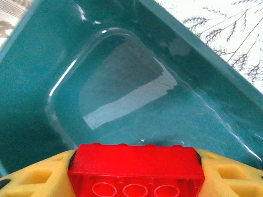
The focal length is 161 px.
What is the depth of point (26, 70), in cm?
13.9
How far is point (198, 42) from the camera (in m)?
0.088
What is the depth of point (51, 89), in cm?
17.2
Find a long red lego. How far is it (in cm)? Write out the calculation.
Pixel: (135, 169)
Opposite edges: (68, 170), (202, 170)
Apparent span = 202 - 68 = 134 px
Real span ~ 5.8 cm
Depth = focal length * real span / apparent span = 161 * 5.8 / 134 = 7.0 cm
